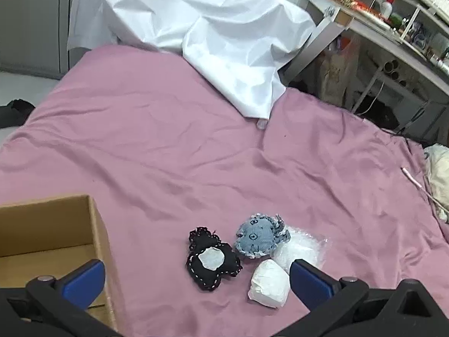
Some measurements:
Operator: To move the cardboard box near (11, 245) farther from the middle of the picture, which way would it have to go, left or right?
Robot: left
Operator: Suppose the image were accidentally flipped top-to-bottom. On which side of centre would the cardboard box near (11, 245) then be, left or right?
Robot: left
